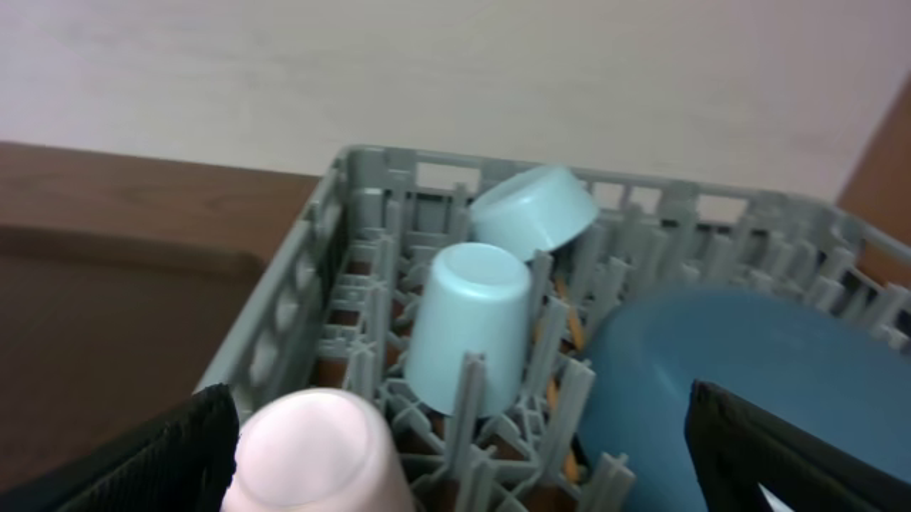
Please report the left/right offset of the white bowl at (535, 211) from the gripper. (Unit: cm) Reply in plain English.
The lateral move that lines the hand up with the white bowl at (535, 211) is 6.3 centimetres right.

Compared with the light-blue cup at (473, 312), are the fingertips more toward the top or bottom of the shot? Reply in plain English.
The fingertips are closer to the bottom edge than the light-blue cup at (473, 312).

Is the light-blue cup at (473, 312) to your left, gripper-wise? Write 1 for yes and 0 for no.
0

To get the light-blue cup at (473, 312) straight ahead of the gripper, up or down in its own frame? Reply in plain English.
In the gripper's frame, pointing straight at the light-blue cup at (473, 312) requires the gripper to move down.

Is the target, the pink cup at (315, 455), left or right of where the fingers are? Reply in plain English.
In this image, the pink cup at (315, 455) sits on the gripper's left.

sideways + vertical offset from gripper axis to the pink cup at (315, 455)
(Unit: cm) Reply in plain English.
The in-plane displacement from the gripper axis to the pink cup at (315, 455) amounts to 4.6 centimetres left and 5.6 centimetres down.

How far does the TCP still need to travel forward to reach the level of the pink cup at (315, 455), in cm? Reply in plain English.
The forward offset of the pink cup at (315, 455) from the gripper's fingertips along the gripper's pointing direction is 4.1 centimetres.

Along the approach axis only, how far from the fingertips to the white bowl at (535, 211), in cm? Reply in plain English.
In the gripper's forward direction, the gap from the tips to the white bowl at (535, 211) measures 26.3 centimetres.

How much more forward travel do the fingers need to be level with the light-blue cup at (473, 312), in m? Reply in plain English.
Along the gripper's pointing direction, the light-blue cup at (473, 312) lies ahead of the fingertips by 0.135 metres.

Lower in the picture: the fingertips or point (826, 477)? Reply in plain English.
Point (826, 477) is lower in the picture.

